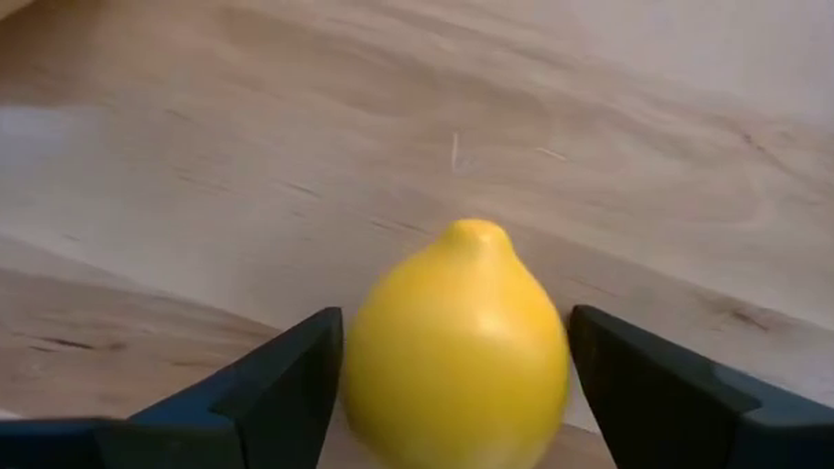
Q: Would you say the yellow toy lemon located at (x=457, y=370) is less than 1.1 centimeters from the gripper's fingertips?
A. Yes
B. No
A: B.
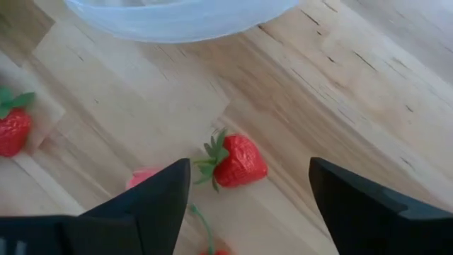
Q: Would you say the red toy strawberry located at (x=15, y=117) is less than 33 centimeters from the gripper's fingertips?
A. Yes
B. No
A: A.
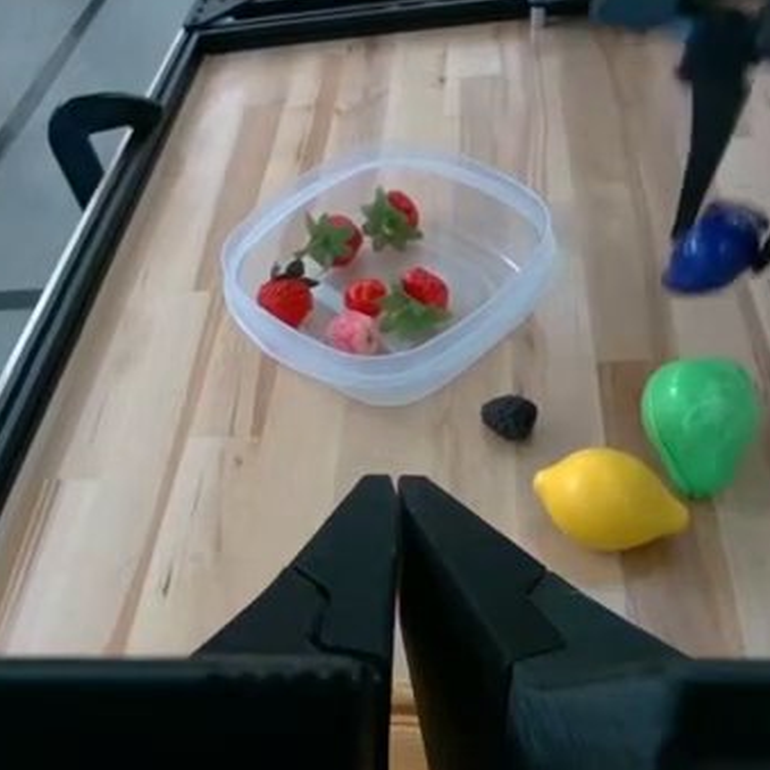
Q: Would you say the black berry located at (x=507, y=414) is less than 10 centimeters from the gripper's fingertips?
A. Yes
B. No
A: B.
